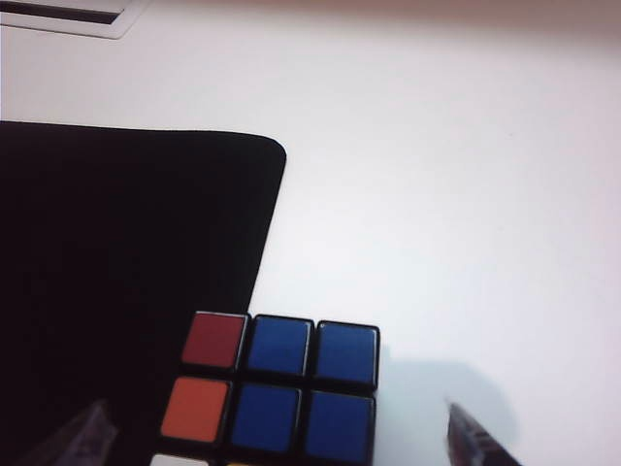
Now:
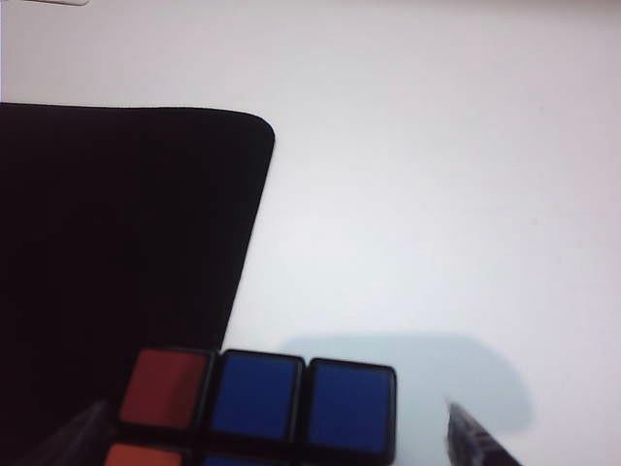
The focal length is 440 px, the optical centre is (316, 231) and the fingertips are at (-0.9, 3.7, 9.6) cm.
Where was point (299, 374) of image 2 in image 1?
[309, 330]
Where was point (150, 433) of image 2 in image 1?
[204, 370]
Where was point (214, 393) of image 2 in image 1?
[249, 343]
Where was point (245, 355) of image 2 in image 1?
[270, 318]
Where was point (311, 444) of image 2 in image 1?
[319, 376]
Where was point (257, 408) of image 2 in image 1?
[280, 353]
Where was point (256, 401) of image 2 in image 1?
[279, 348]
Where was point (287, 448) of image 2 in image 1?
[303, 379]
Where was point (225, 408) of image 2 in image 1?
[257, 353]
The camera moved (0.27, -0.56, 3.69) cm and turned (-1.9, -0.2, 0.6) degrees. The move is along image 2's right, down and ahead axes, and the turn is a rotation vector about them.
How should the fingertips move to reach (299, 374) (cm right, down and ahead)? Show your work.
Same point in image 1: (309, 330)
Lens distortion: small
Without the rotation = (309, 330) rotated by (1.9, 0.2, -0.6) degrees = (312, 315)
Parallax in y = 315 − 374 = -59 px
Pixels from centre = 315 − 231 = 84 px
Depth = (focal length × move down − pixels from centre × move ahead) / parallax = (440 × (-0.56) − 84 × 3.69) / (-59) = (-246.4 − 309.96) / (-59) = -556.36 / (-59) = 9.4 cm
Right of the camera = (x − centre x) × depth / focal length = (299 − 316) × 9.4 / 440 = -0.4 cm
Down from the camera = (y − centre y) × depth / focal length = (374 − 231) × 9.4 / 440 = 3.1 cm
Offset = (right, down, depth) − fingertips = (-0.4, 3.1, 9.4) − (-0.9, 3.7, 9.6) = (0.5, -0.6, -0.2) cm
Between the fingers? yes
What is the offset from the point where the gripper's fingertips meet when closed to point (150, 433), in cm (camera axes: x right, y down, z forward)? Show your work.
Same point in image 1: (204, 370)
Lens distortion: small
Without the rotation = (204, 370) rotated by (1.9, 0.2, -0.6) degrees = (208, 355)
Parallax in y = 355 − 433 = -78 px
Pixels from centre = 355 − 231 = 124 px
Depth = (focal length × move down − pixels from centre × move ahead) / parallax = (440 × (-0.56) − 124 × 3.69) / (-78) = (-246.4 − 457.56) / (-78) = -703.96 / (-78) = 9.0 cm
Right of the camera = (x − centre x) × depth / focal length = (150 − 316) × 9.0 / 440 = -3.4 cm
Down from the camera = (y − centre y) × depth / focal length = (433 − 231) × 9.0 / 440 = 4.1 cm
Offset = (right, down, depth) − fingertips = (-3.4, 4.1, 9.0) − (-0.9, 3.7, 9.6) = (-2.5, 0.4, -0.6) cm
Between the fingers? maybe
